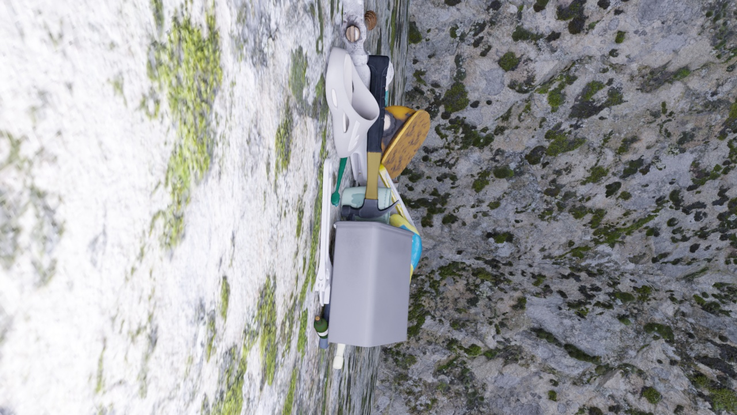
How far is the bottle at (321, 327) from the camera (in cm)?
96.8
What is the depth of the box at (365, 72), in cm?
117.0
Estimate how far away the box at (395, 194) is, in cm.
132.1
